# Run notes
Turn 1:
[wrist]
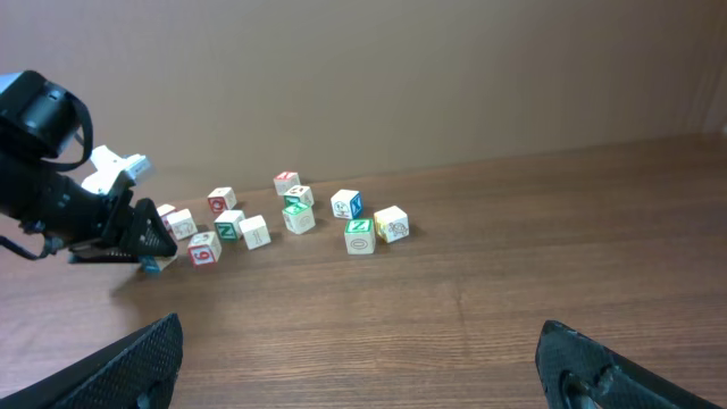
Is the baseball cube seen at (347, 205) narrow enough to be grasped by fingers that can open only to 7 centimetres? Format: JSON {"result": true}
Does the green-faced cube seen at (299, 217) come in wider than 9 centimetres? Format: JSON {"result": false}
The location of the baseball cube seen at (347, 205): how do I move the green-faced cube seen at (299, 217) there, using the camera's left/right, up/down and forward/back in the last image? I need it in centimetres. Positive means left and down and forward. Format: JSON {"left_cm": -6.3, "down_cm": -1.7, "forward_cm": 0.8}
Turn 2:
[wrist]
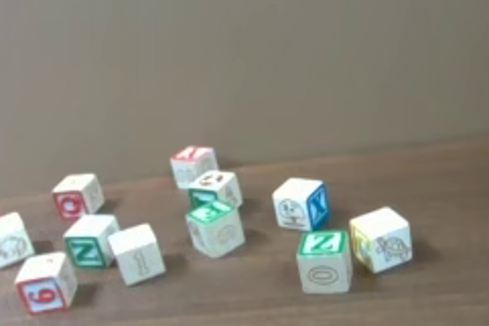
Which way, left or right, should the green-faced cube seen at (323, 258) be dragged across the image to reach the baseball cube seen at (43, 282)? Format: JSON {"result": "left"}
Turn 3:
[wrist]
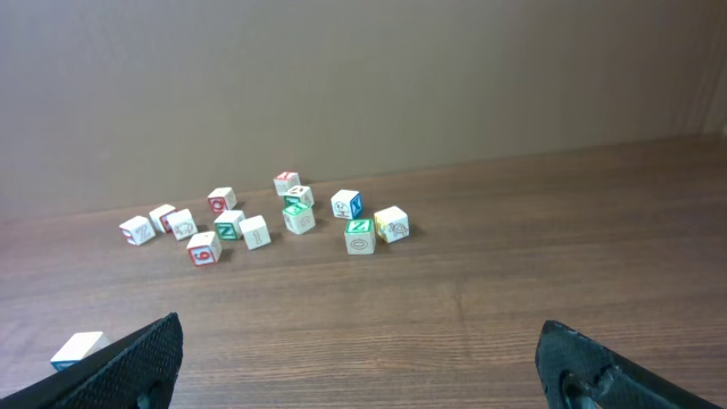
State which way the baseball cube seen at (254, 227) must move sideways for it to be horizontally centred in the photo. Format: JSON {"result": "right"}
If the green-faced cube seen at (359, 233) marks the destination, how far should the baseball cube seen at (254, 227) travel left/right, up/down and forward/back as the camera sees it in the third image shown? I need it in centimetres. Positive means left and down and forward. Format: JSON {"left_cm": -13.5, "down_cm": 0.3, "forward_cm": -4.7}
